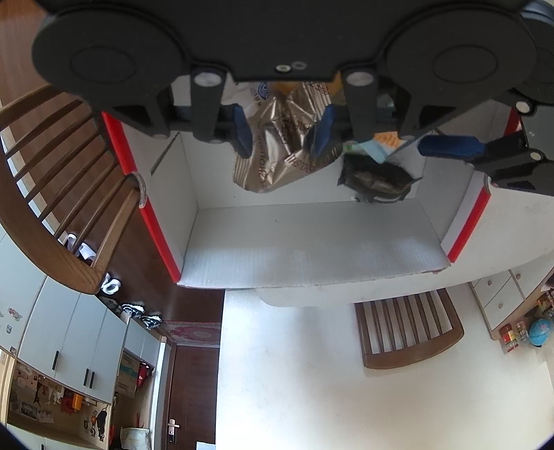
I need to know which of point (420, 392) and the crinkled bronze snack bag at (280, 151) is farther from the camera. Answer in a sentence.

Of point (420, 392) and the crinkled bronze snack bag at (280, 151), the more distant from the viewpoint is point (420, 392).

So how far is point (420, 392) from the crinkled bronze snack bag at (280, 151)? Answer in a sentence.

The Euclidean distance from point (420, 392) to the crinkled bronze snack bag at (280, 151) measures 111.9 centimeters.

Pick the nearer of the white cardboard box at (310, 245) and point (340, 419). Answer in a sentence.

Comparing the white cardboard box at (310, 245) with point (340, 419), the nearer to the camera is the white cardboard box at (310, 245).

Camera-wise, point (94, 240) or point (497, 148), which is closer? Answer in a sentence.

Between point (94, 240) and point (497, 148), the one that comes first in depth is point (497, 148).

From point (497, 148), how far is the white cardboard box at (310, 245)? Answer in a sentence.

A string stretched from point (497, 148) to the white cardboard box at (310, 245) would measure 18.5 centimeters.

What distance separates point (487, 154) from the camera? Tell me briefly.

Looking through the camera, point (487, 154) is about 12.4 centimeters away.

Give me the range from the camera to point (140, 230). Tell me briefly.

The depth of point (140, 230) is 137.7 centimeters.

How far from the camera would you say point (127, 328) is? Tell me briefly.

In camera coordinates, point (127, 328) has a depth of 184.9 centimeters.

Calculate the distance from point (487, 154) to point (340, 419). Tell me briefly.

The straight-line distance between point (487, 154) and point (340, 419) is 102.5 centimeters.

